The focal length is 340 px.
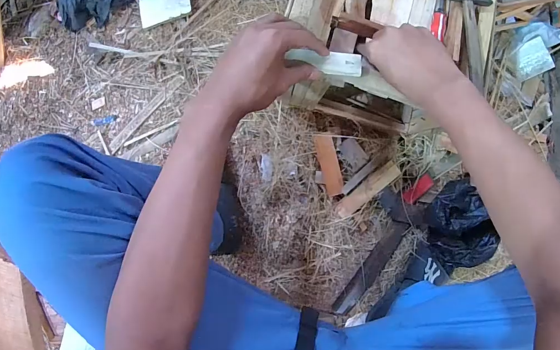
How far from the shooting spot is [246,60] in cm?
31.8

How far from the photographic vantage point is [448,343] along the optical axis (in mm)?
346

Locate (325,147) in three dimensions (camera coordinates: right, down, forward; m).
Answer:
(0.087, -0.054, 0.652)

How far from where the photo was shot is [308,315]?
16.89 inches

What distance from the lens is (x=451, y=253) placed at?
2.074ft

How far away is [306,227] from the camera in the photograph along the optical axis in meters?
0.687

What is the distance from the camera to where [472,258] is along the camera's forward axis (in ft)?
1.942

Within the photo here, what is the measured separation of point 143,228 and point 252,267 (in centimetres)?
44.0

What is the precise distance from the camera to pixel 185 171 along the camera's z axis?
29.5cm

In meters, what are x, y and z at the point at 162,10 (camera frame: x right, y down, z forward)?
(-0.275, -0.370, 0.679)

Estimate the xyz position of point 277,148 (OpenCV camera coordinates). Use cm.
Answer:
(-0.6, -5.1, 67.4)

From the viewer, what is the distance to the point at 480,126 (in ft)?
0.905

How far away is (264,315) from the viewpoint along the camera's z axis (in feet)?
1.277
